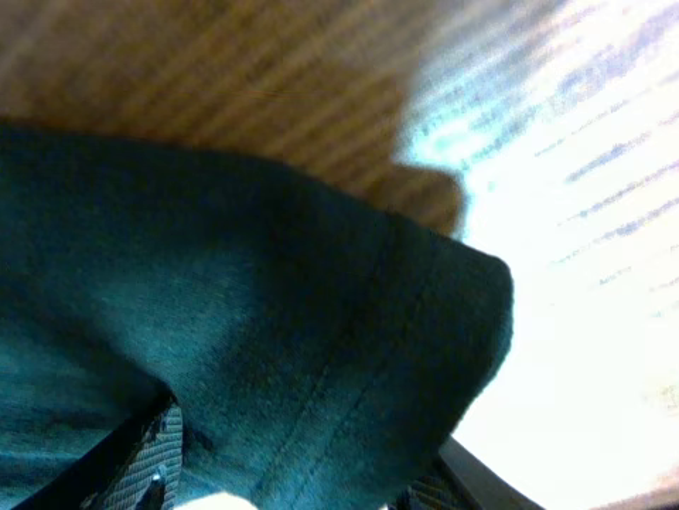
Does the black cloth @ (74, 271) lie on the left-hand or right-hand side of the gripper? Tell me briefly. Looks like left.
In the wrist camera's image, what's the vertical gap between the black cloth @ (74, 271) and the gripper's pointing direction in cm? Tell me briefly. Looks like 4.2 cm up.
